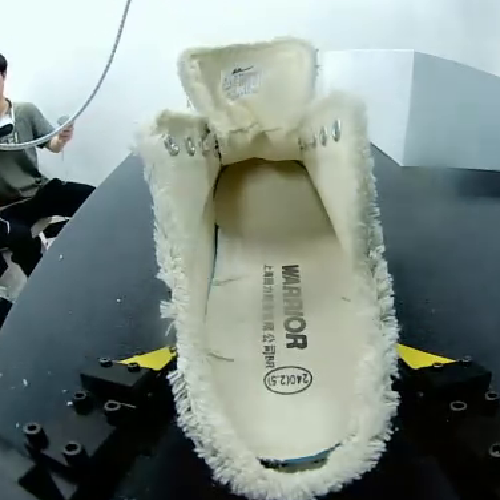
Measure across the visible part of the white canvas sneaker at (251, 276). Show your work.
True size ≈ 6.9 cm
Edges: (171, 288), (383, 258)
Size in the image = √((383 - 171)² + (288 - 258)²) = 214 px
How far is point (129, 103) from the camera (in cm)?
106.0
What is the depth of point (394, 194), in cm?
24.9
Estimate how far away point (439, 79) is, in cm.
23.8
